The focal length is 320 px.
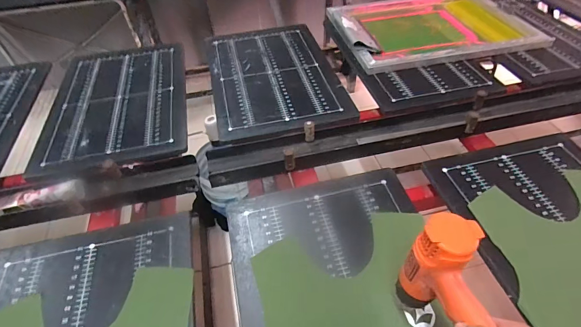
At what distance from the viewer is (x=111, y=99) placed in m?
0.965

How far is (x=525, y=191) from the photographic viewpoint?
0.709 metres

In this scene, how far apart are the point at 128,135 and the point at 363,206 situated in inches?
25.05

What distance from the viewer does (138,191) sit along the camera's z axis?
71.3 centimetres

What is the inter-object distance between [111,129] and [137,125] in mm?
70

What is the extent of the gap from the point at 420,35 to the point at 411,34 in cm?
3.6

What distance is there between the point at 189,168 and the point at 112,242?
0.224 m

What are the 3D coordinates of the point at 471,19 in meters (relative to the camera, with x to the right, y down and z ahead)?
(0.652, -0.516, 1.161)

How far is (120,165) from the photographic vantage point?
2.495ft

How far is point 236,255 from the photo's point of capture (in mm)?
634

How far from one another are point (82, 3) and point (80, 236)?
1711mm

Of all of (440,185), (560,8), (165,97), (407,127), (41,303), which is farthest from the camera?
(560,8)

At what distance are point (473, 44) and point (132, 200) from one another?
115.0cm

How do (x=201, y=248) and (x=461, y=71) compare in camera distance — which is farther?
(x=201, y=248)

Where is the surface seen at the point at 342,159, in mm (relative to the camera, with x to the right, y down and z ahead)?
(132, -11, 818)

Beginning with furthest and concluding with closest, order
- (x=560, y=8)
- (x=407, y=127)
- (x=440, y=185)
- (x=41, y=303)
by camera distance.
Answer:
(x=560, y=8) > (x=407, y=127) > (x=440, y=185) > (x=41, y=303)

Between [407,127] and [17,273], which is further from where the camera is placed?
[407,127]

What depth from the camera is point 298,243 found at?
0.650 metres

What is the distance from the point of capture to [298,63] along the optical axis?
1053 millimetres

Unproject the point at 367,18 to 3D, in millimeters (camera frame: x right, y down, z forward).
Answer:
(293, -554, 1233)

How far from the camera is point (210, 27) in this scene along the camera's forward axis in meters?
2.120

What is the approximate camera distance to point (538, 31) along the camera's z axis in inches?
42.18
